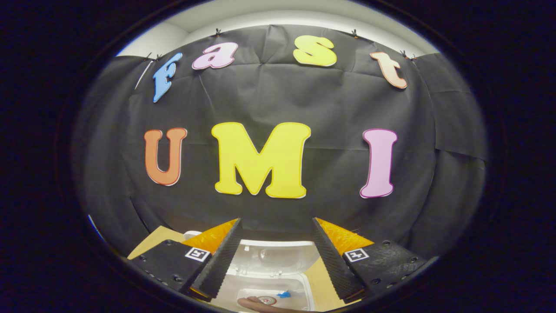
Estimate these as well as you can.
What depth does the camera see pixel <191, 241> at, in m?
0.080

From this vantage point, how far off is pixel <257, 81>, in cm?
42.9

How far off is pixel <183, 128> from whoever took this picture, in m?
0.456

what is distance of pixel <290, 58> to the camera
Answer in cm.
40.7

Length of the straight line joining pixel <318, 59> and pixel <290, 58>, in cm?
11.4

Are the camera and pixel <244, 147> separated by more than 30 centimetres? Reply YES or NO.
YES.

